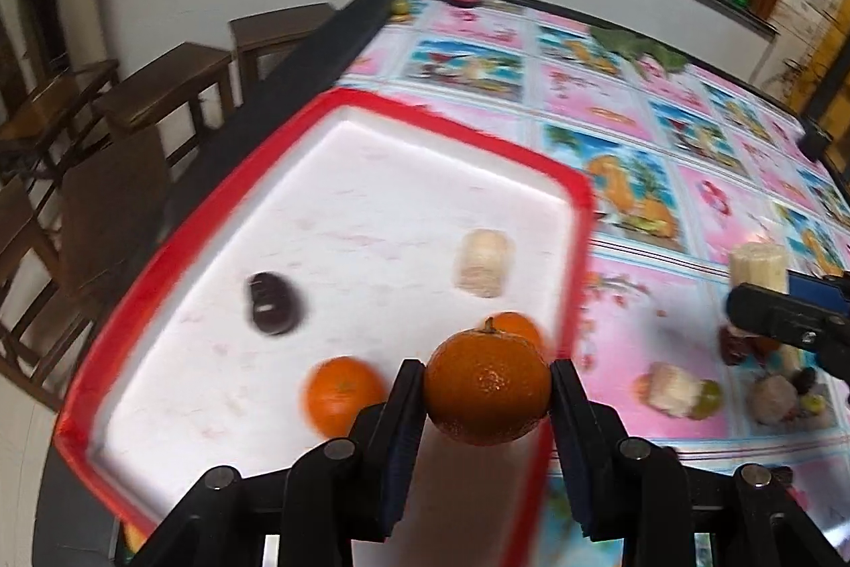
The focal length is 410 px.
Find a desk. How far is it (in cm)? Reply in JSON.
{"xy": [648, 125], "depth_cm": 42.3}
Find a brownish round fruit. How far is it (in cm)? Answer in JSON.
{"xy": [772, 398], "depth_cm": 21.5}
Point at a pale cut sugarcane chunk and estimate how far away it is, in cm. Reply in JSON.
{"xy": [484, 263], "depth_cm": 21.7}
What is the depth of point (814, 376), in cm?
23.9
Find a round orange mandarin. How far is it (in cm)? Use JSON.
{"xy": [487, 385], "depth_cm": 10.3}
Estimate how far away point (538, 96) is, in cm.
40.1
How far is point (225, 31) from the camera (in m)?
1.16
